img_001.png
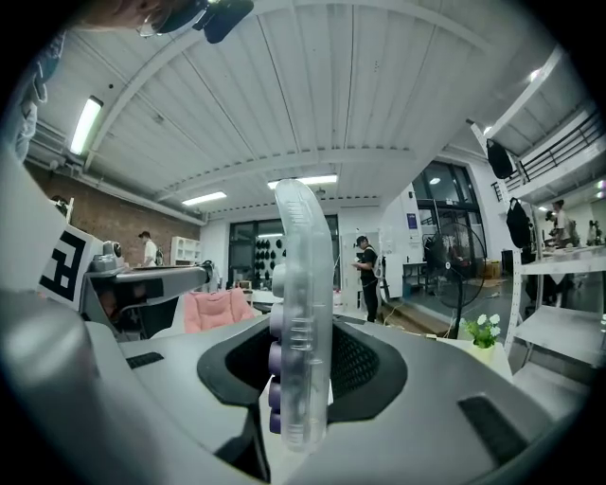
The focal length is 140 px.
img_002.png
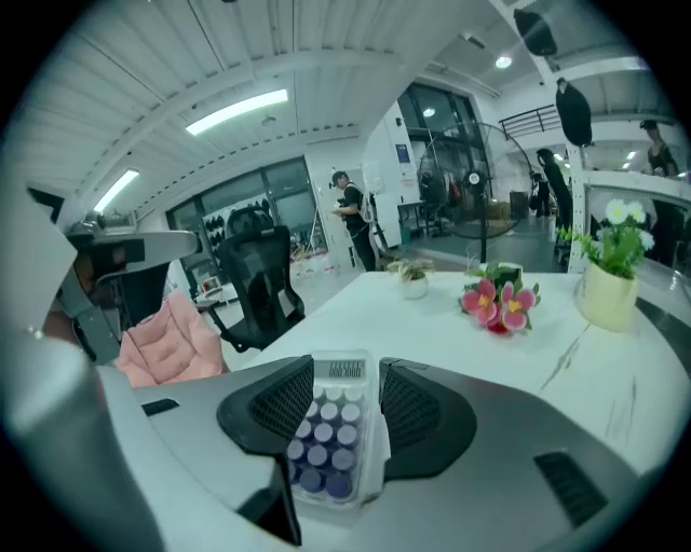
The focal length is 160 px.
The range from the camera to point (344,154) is 2.88 metres.
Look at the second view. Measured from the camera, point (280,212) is 3.23 metres away.
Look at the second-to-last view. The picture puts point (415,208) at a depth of 3.54 metres.
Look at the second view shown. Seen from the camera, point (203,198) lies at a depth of 2.67 metres.
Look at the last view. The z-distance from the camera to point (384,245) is 2.20 metres.
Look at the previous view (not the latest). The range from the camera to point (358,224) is 3.75 metres.
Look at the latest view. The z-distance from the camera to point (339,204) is 2.26 metres.
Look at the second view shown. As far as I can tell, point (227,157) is 2.30 metres from the camera.
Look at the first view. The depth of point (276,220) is 4.36 metres.
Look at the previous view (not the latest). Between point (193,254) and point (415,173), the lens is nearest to point (415,173).
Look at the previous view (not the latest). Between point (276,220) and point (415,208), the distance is 4.21 metres.
